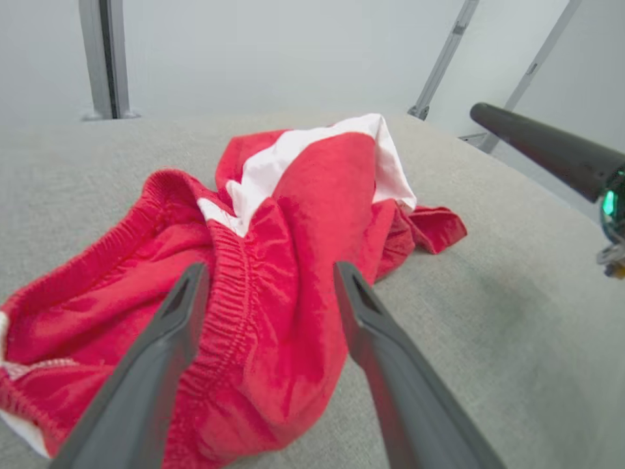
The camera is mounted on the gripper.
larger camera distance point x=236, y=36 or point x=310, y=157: point x=236, y=36
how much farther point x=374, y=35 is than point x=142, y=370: 33.1 inches
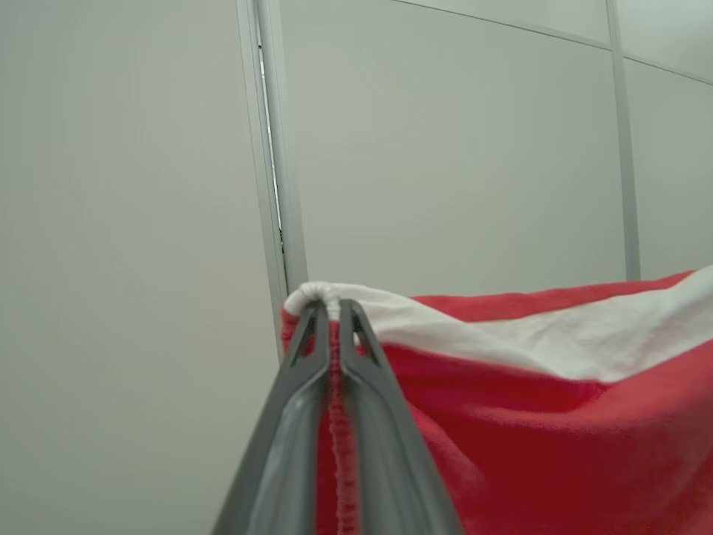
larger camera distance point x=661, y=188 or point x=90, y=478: point x=661, y=188
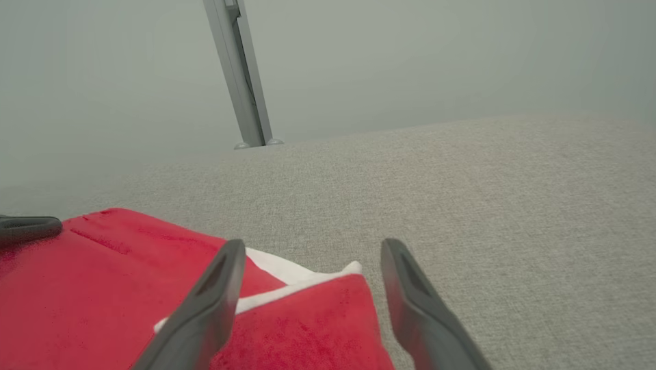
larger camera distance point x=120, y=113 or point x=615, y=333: point x=120, y=113
